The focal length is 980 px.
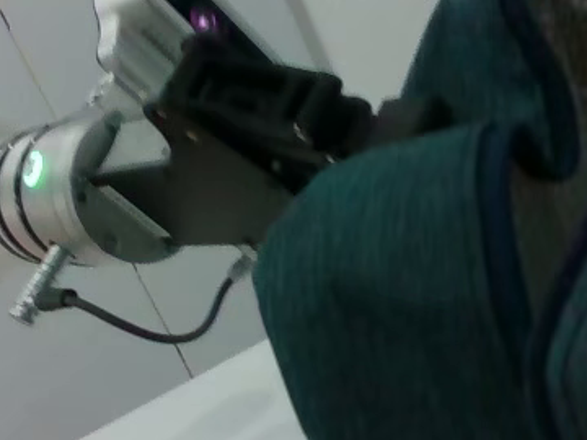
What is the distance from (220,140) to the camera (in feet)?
0.857

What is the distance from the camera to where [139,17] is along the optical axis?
375 mm

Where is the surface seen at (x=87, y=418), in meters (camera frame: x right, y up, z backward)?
(-0.283, -0.272, -1.335)

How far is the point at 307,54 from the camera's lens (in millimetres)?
1384

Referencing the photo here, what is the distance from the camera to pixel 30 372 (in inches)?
51.94

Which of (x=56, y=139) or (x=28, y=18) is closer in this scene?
(x=56, y=139)

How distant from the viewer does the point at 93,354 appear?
133.5cm

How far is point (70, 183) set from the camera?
1.075 ft

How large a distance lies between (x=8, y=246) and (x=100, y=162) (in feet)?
0.232

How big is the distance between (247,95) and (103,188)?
0.311 ft

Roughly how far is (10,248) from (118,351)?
98.9 centimetres

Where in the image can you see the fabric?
(421, 398)

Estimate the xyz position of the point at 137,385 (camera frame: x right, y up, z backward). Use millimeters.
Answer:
(-216, -229, -1349)

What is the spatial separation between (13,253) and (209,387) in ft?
0.897

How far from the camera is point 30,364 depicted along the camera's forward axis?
1.319m

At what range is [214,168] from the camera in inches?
10.97
